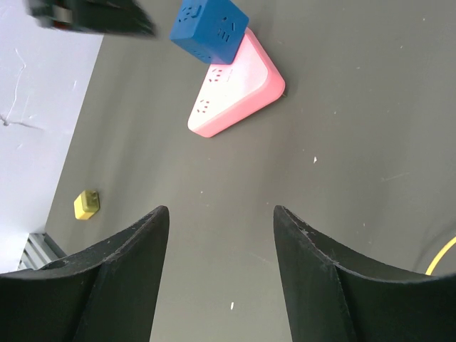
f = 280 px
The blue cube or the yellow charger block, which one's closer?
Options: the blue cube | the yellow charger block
the blue cube
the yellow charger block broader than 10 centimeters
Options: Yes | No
No
